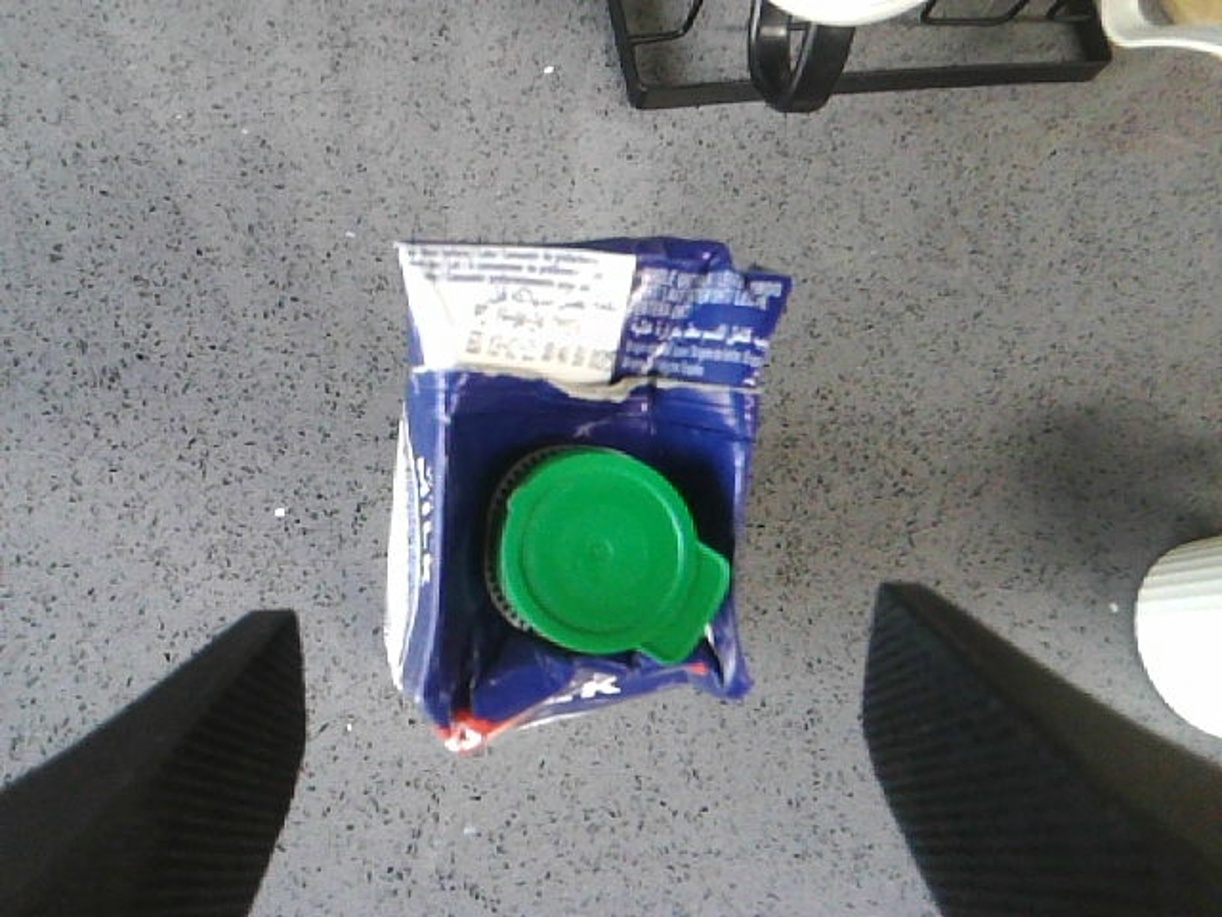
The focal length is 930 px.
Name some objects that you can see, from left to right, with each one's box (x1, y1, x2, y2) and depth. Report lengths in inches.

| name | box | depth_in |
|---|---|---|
| blue plastic package | [386, 239, 790, 753] | 6.6 |
| green plastic lid | [495, 447, 729, 663] | 6.0 |
| black wire rack | [609, 0, 1111, 113] | 12.7 |
| white cup | [1134, 537, 1222, 737] | 13.7 |

